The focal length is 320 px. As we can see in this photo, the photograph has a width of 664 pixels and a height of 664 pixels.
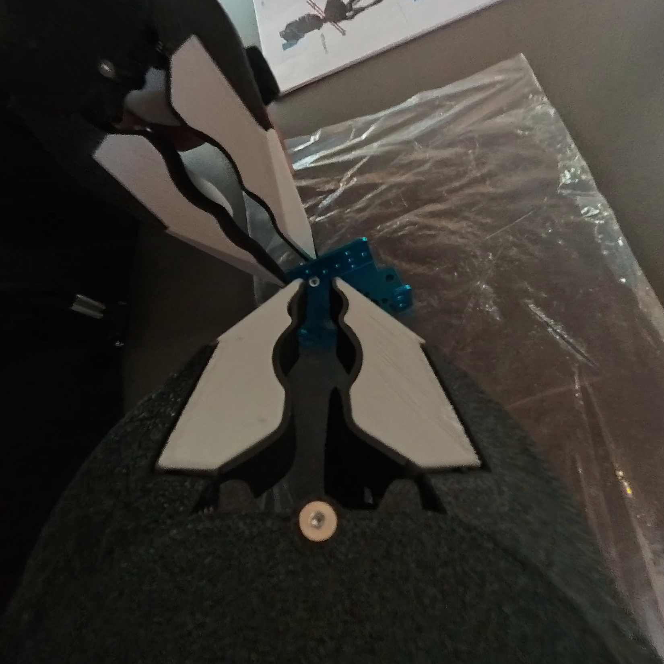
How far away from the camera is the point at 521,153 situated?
165mm

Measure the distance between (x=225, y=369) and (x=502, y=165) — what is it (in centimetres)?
17.1

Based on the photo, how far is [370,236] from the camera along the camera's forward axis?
0.17 metres

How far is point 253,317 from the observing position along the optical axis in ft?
0.34

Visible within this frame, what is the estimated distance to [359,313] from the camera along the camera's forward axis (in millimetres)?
108

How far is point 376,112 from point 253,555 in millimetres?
227

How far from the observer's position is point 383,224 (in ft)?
0.57

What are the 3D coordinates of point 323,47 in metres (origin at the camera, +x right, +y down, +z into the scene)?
(-0.007, -0.204, 0.220)

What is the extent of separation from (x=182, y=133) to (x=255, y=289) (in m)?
0.09

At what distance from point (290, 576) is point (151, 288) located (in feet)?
0.67

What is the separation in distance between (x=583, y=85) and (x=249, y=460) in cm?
23.4

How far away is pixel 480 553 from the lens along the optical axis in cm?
5.1

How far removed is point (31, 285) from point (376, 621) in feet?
0.65

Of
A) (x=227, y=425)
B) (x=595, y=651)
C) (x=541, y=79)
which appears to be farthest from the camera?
(x=541, y=79)

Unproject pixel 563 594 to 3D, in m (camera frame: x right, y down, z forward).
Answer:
(0.031, 0.035, 0.047)

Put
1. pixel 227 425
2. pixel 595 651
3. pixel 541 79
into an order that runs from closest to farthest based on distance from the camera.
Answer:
pixel 595 651
pixel 227 425
pixel 541 79

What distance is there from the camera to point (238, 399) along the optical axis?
0.256 ft

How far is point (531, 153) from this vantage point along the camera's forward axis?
164 mm

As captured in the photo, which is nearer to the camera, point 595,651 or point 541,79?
point 595,651

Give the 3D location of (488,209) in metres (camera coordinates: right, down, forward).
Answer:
(0.078, -0.062, 0.163)

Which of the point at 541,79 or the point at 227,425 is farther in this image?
the point at 541,79

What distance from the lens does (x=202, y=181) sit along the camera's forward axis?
0.580 feet
